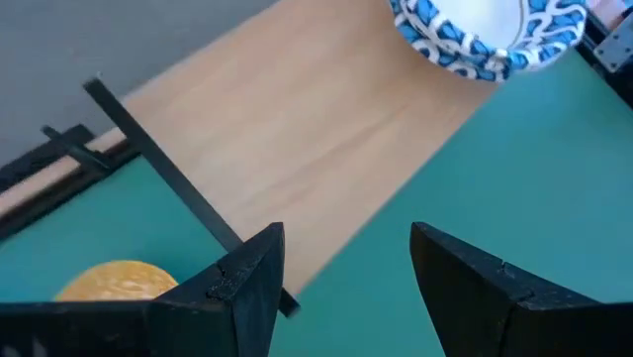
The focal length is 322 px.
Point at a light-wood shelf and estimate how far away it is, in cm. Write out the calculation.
Pixel: (297, 139)
Edge pixels: (232, 29), (395, 191)
Size in the image = sqrt((395 - 232)^2 + (191 - 29)^2) = 230 px
True size ≈ 19.6 cm
Depth = focal length * true size / size in the image = 322 * 19.6 / 230 = 27.4 cm
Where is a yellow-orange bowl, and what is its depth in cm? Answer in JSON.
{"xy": [118, 281], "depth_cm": 31.6}
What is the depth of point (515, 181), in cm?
47.8
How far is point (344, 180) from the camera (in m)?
0.272
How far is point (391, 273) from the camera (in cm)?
40.8
